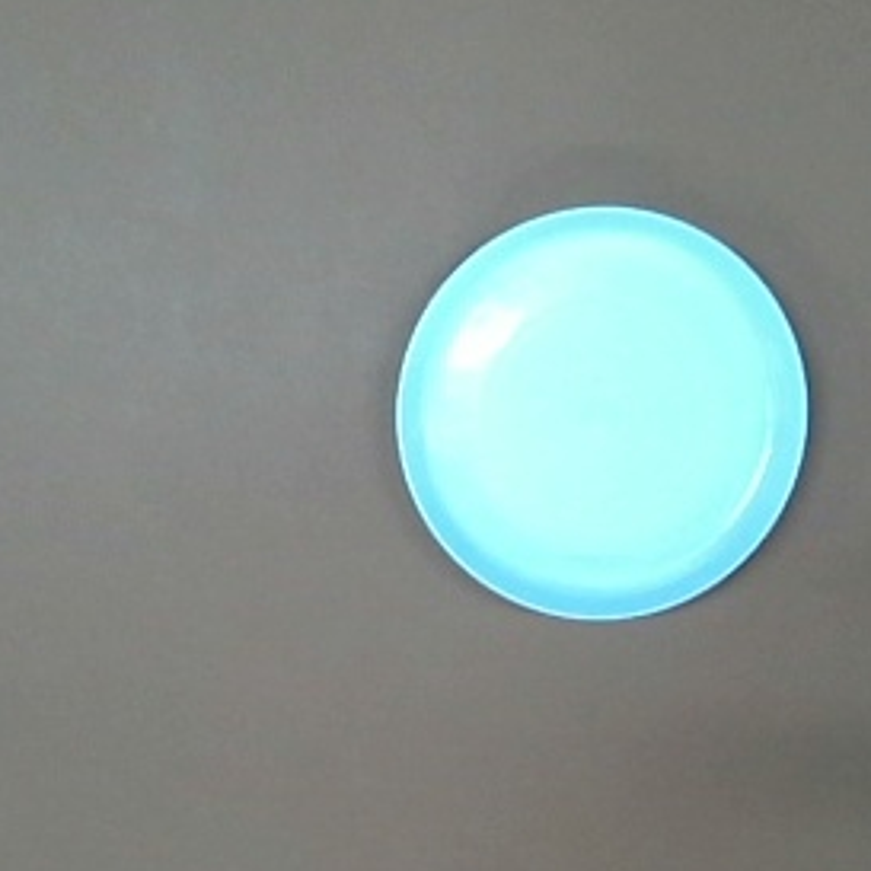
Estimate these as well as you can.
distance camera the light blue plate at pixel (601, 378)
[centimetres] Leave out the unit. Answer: 56.8
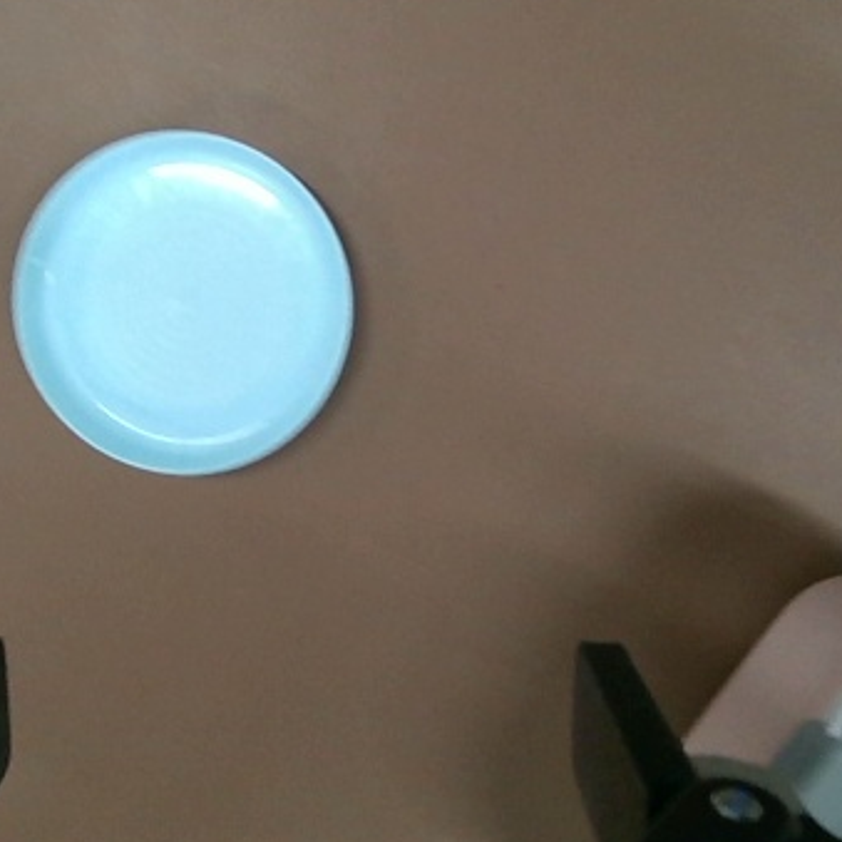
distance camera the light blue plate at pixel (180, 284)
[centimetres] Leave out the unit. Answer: 53.2
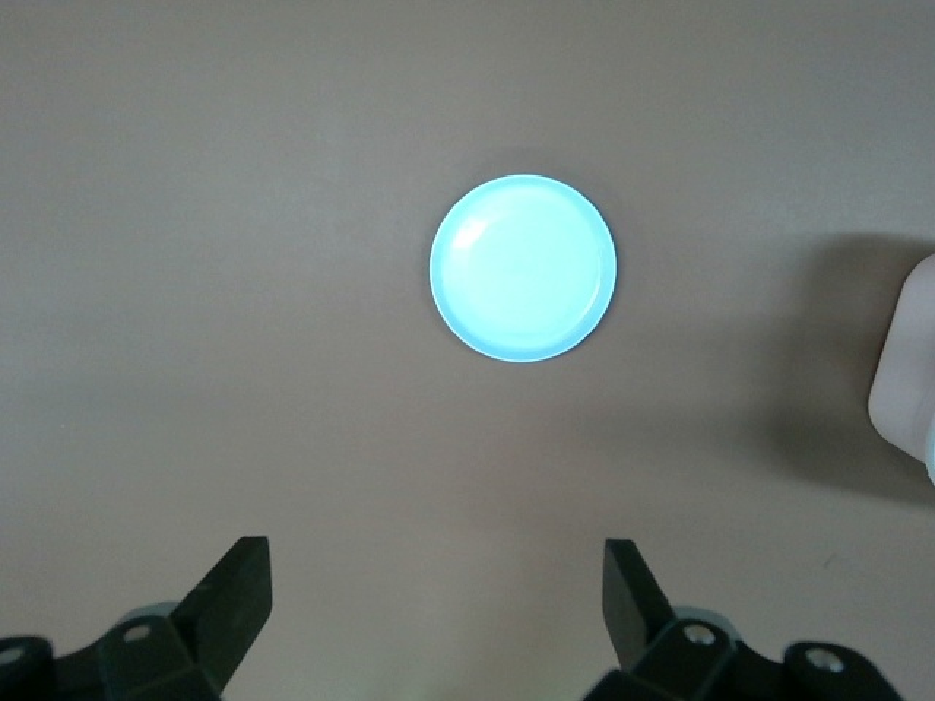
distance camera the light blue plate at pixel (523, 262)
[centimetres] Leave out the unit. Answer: 57.5
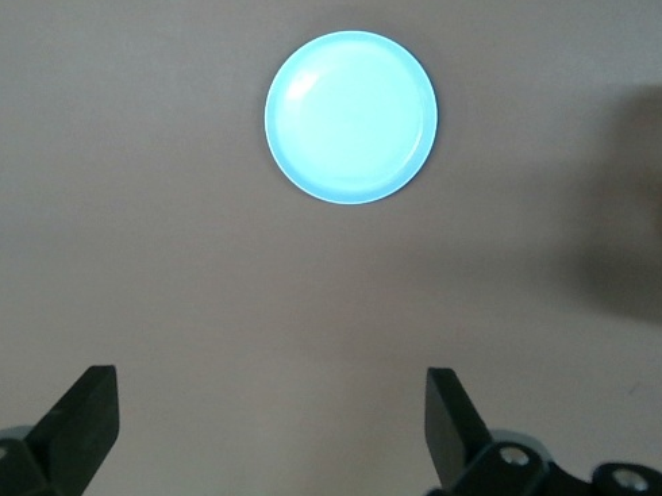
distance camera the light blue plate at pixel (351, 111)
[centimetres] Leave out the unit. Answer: 57.5
